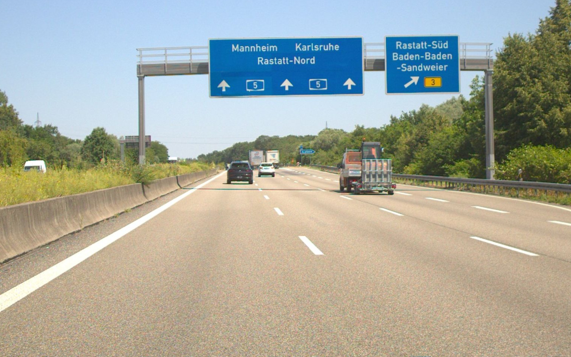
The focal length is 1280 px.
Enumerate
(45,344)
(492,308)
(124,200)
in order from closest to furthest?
(45,344)
(492,308)
(124,200)

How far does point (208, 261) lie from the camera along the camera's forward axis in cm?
2026

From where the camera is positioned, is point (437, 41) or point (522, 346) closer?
point (522, 346)

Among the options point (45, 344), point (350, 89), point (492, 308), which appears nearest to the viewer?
point (45, 344)

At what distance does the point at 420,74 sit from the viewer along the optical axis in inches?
3019

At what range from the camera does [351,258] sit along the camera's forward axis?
21349 millimetres

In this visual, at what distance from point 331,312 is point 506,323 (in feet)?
6.13

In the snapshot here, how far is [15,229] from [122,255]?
1.85 meters

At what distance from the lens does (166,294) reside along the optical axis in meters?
15.0

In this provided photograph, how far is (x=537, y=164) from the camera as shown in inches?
2721

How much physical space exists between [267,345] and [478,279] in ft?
23.8

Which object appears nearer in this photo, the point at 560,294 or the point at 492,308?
the point at 492,308

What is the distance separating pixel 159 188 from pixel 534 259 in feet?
106

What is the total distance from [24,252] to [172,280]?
3869mm

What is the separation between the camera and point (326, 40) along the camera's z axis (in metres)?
76.6

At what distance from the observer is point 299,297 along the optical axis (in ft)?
48.7

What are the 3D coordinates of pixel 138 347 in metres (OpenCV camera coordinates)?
(-1.24, 1.40, 10.72)

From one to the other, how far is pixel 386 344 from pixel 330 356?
845mm

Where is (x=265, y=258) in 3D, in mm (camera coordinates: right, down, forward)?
(-320, 1293, 20788)

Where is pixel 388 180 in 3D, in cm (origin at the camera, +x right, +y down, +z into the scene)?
(522, 12, 6474)

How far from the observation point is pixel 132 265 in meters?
19.3

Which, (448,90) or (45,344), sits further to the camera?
(448,90)

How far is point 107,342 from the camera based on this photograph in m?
11.0
